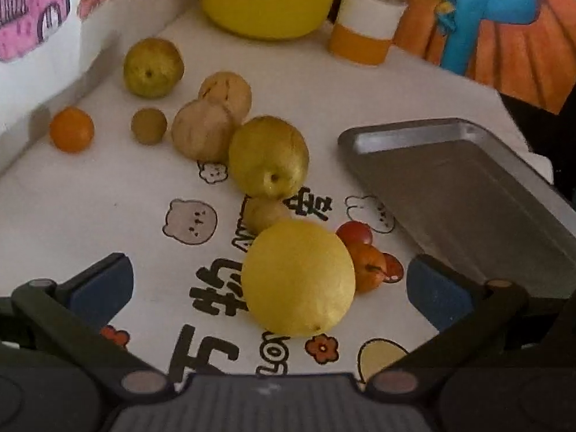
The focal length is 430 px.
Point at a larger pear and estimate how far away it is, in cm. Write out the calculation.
Pixel: (270, 156)
Edges: (263, 198), (273, 116)
Size in the image = √((273 - 263)² + (198 - 116)²) = 83 px
Actual size ≈ 5.4 cm
Depth = focal length × actual size / size in the image = 430 × 5.4 / 83 = 28.0 cm
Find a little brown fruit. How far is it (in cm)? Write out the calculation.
Pixel: (149, 127)
Edges: (149, 108), (149, 145)
Size in the image = 145 - 108 = 37 px
Actual size ≈ 2.8 cm
Depth = focal length × actual size / size in the image = 430 × 2.8 / 37 = 32.5 cm
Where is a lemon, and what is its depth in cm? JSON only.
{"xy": [298, 285], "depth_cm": 18.6}
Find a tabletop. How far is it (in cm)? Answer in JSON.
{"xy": [64, 209], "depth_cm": 24.0}
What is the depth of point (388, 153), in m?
0.38
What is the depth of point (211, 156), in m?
0.30
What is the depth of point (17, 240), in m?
0.21
